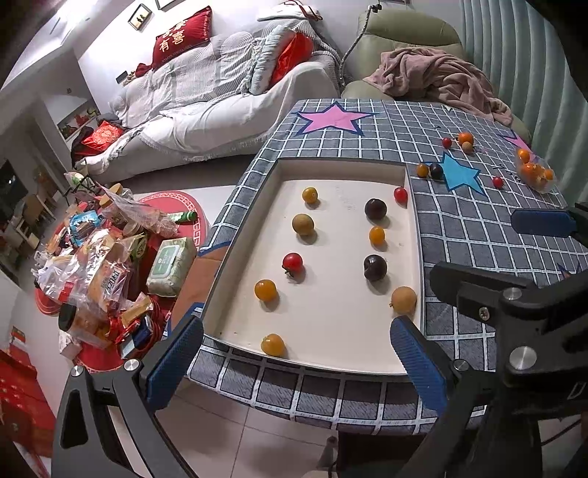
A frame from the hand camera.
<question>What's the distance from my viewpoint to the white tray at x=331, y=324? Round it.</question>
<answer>22 centimetres</answer>
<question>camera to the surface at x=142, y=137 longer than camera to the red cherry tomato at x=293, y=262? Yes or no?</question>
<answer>yes</answer>
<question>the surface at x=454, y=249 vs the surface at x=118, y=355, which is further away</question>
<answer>the surface at x=118, y=355</answer>
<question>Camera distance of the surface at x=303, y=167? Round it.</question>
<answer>35 centimetres</answer>
